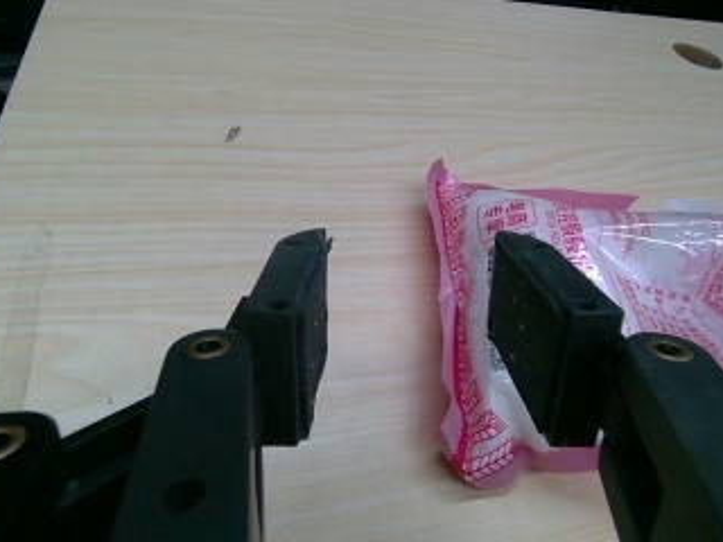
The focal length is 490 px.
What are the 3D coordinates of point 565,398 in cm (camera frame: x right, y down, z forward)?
(3.4, 2.1, 8.1)

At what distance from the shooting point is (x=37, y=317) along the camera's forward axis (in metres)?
0.185

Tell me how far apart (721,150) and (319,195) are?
30.9 centimetres

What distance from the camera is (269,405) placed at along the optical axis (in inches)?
3.23

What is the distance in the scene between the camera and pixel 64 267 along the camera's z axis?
20.0cm

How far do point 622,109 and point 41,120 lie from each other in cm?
37.9

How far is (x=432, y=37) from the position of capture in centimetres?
38.6

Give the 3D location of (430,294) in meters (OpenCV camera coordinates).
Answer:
(0.031, 0.011, 0.221)

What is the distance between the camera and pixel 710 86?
420 millimetres

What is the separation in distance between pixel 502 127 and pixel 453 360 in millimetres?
200

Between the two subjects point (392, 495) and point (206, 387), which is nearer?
point (206, 387)

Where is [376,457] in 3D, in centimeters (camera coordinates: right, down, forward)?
(0.5, 6.5, 17.1)

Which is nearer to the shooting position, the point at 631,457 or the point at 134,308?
the point at 631,457

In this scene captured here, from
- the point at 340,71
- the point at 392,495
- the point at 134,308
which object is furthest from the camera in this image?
the point at 340,71

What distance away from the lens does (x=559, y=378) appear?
81 millimetres

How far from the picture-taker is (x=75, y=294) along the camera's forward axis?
19.3 cm

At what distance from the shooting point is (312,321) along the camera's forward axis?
0.088 metres

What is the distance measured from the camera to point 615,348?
0.251 ft

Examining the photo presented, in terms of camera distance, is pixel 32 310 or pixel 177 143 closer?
pixel 32 310

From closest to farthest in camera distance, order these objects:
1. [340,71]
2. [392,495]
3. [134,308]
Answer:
[392,495], [134,308], [340,71]

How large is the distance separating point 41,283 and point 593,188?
288 mm

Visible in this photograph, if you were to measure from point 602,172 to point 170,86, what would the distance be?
26.8 centimetres

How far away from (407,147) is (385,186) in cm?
3.9
